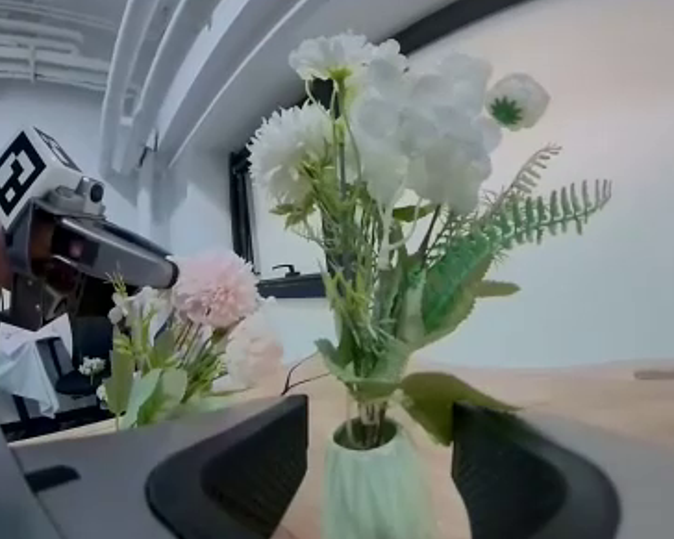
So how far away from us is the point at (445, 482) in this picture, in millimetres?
about 198 mm

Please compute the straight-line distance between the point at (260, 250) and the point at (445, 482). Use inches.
about 61.3 in

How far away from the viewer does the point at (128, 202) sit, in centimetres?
about 203.0 cm

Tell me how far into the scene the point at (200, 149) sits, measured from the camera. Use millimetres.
about 1581 mm

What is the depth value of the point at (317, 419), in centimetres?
about 35.8 cm

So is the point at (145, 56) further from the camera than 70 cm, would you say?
yes

